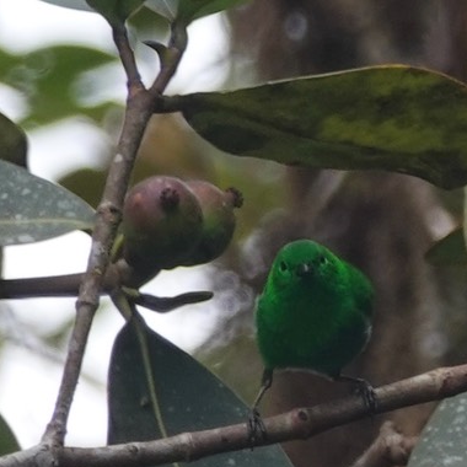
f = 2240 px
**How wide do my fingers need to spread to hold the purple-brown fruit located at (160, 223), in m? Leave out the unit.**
0.027

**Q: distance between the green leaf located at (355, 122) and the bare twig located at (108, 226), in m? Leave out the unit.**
0.092

